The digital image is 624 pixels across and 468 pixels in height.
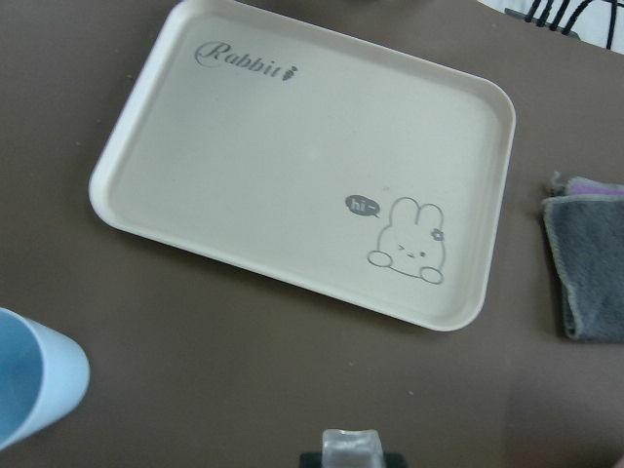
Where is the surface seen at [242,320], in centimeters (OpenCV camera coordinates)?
(-5.2, 6.4, 33.0)

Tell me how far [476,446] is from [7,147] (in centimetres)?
42.0

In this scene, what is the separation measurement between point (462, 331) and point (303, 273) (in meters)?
0.127

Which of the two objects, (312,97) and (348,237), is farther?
(312,97)

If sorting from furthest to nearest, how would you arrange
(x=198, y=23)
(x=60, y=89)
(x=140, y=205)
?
(x=198, y=23)
(x=60, y=89)
(x=140, y=205)

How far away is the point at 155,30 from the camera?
395mm

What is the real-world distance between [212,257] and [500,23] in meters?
0.339

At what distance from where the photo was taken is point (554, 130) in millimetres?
392

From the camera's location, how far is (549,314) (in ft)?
1.133

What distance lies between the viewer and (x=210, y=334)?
0.326 metres

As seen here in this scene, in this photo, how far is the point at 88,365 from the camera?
314 mm

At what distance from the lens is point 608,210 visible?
362mm

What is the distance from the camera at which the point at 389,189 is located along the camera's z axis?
365mm

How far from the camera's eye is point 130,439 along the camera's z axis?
0.996 ft

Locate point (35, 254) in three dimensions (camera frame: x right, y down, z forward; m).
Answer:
(-0.206, 0.017, 0.334)

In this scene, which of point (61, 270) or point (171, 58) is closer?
point (61, 270)

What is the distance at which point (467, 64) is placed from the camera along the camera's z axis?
0.405 m

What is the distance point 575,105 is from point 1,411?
506 millimetres

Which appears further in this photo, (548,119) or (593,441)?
(548,119)

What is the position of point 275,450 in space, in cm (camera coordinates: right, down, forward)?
(-2.6, 14.9, 30.7)

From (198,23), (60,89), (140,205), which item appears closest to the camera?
(140,205)

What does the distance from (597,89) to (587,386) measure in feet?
0.855

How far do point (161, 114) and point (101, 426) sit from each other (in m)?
0.239
